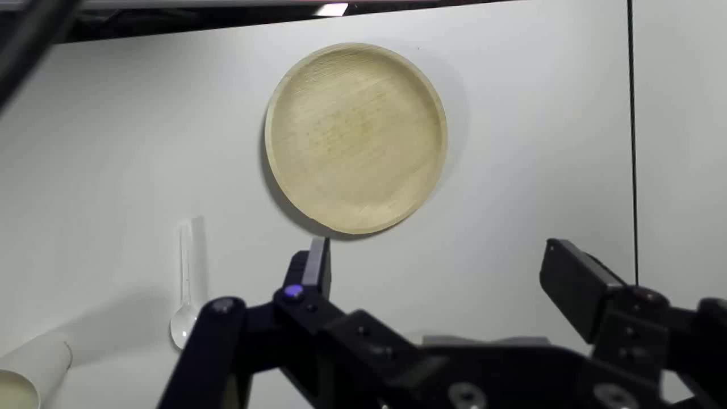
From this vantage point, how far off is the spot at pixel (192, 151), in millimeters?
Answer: 500 millimeters
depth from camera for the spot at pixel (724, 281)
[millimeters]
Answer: 732 millimeters
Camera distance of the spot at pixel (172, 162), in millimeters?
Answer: 497 millimeters
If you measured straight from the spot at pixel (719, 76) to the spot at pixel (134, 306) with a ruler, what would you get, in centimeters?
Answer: 98 centimeters
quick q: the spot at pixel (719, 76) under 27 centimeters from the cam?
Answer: No
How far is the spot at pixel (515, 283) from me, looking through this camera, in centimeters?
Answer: 63 centimeters
